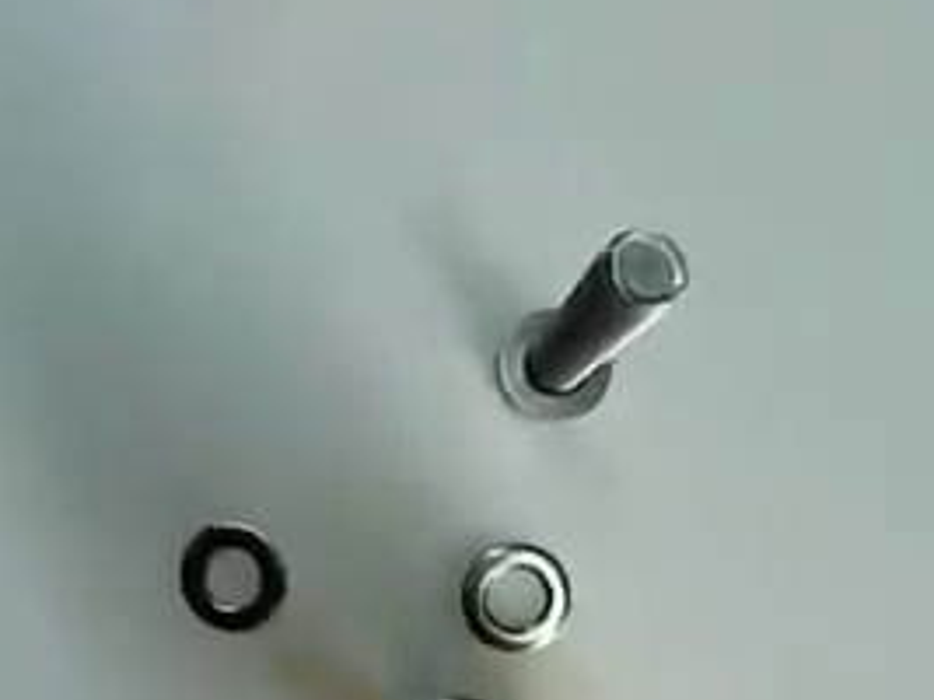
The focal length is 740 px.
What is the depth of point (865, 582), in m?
0.135
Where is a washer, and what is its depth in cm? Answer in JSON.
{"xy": [515, 561], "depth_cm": 13.3}
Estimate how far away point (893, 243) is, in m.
0.144
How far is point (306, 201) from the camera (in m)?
0.140
